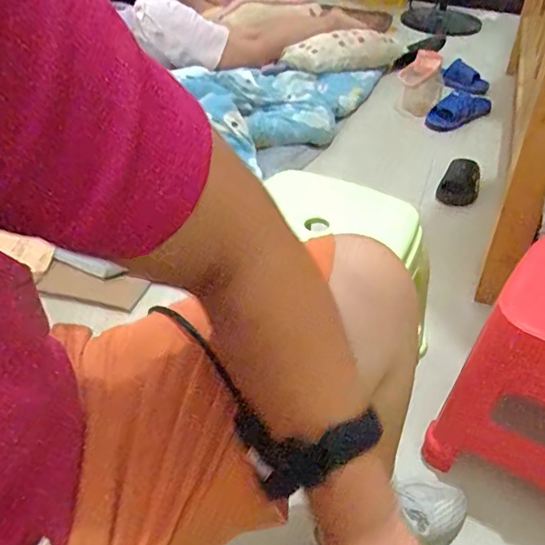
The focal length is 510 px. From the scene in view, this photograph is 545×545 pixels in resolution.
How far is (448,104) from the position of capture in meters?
1.80

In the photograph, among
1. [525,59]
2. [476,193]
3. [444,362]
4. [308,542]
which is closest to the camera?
[308,542]

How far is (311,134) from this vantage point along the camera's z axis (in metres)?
1.63

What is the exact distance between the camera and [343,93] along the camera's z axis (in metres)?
1.93

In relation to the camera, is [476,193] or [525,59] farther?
[525,59]

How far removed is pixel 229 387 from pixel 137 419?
0.228ft

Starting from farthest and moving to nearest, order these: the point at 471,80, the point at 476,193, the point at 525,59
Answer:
the point at 471,80
the point at 525,59
the point at 476,193

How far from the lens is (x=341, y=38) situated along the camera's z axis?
2.05 meters

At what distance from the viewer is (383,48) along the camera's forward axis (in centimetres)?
205.9

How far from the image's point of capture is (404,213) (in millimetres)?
765

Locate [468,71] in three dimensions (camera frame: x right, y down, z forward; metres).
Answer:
(0.842, -0.849, 2.174)

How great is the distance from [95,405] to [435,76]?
1743 mm

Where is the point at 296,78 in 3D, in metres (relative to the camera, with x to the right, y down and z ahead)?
(0.101, -0.707, 1.973)

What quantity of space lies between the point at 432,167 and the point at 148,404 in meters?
1.48

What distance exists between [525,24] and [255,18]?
1.05 meters

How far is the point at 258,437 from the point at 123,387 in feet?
0.36

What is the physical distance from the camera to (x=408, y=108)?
190.2cm

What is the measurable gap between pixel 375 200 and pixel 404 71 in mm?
1275

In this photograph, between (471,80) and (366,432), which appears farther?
(471,80)

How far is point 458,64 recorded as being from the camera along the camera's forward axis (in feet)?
7.35

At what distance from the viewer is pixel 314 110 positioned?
1.64 meters

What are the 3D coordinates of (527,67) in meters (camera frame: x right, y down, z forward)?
(0.872, -0.695, 1.707)
